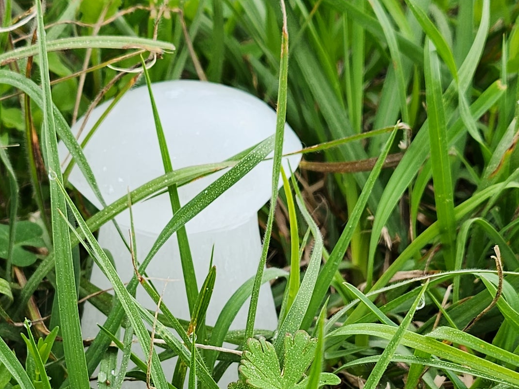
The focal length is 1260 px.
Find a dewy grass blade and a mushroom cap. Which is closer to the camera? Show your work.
Dewy grass blade: pixel (62, 239), depth ≈ 30.3 cm
Mushroom cap: pixel (188, 144), depth ≈ 34.4 cm
Comparison: 30.3 < 34.4
Answer: dewy grass blade
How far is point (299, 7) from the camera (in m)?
0.417
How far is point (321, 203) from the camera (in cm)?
40.4
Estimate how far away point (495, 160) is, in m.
0.368
